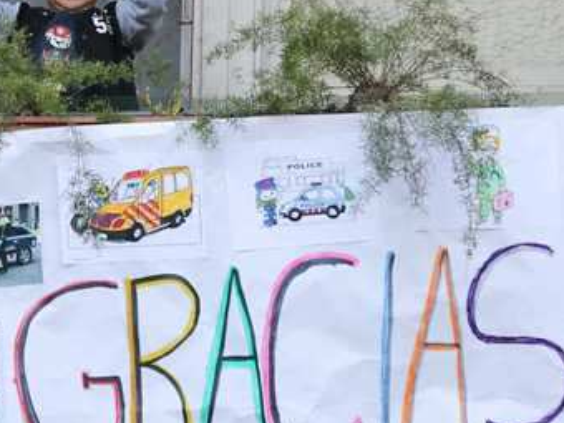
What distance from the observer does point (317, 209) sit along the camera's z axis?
43.3ft

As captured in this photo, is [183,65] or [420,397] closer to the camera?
[420,397]

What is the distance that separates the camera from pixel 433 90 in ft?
44.2

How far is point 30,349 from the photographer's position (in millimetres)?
13152

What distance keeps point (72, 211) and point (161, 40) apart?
3.72 m

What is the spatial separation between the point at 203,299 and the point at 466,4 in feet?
9.27

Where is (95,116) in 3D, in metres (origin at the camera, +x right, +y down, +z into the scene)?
(-0.49, -0.25, 13.45)

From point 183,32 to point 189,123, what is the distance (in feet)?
9.21

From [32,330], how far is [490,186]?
49.0 inches

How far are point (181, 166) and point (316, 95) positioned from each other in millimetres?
426

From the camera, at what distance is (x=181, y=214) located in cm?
1320

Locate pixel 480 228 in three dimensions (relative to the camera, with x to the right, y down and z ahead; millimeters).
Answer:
(513, 43, 13145)

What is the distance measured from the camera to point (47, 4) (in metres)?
16.3

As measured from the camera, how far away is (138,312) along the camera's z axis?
1318 centimetres

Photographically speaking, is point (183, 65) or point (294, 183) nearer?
point (294, 183)

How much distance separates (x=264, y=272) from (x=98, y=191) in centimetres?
49

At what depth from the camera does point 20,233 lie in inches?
522

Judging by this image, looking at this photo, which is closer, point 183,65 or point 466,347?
point 466,347

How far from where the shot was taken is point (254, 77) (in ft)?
45.9

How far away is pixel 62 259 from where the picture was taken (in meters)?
13.2

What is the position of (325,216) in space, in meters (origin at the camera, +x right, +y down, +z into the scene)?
(0.11, 0.01, 13.18)
